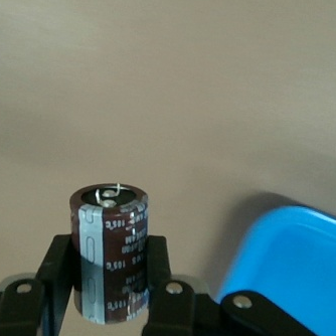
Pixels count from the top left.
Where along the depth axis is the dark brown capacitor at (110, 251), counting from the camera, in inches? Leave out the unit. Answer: 5.4
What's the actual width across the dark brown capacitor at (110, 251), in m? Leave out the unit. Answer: 0.025
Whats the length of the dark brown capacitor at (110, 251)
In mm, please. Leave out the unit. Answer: 51
